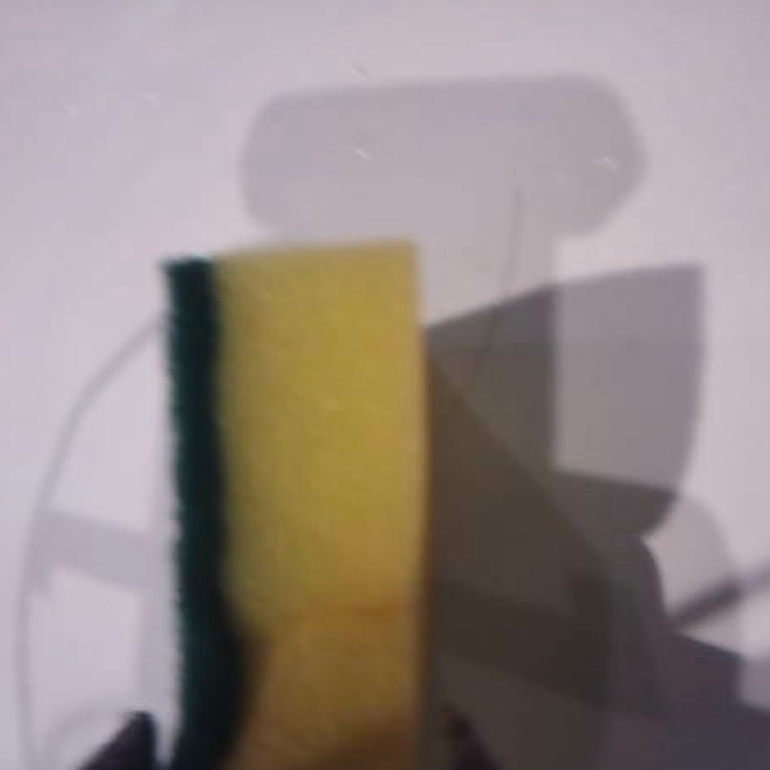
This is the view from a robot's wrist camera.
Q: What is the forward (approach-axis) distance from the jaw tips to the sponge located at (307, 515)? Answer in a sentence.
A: Along the gripper's pointing direction, the sponge located at (307, 515) lies ahead of the fingertips by 0.3 inches.
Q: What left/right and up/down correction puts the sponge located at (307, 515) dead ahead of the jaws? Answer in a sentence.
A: Aligning the claw with the sponge located at (307, 515) in the gripper frame takes 0.0 inches right and 1.0 inches up.
